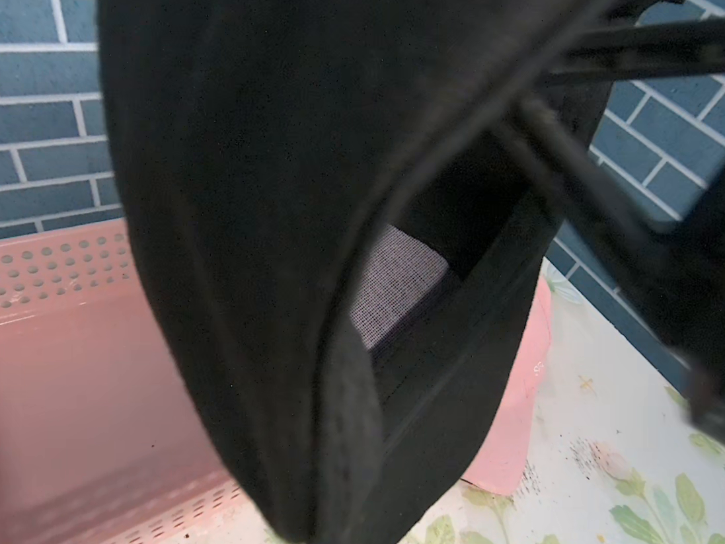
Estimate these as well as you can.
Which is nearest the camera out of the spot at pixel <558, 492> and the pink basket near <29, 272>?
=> pink basket near <29, 272>
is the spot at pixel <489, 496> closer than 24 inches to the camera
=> yes
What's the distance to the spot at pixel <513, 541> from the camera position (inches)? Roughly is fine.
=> 15
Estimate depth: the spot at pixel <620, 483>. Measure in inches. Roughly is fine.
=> 18
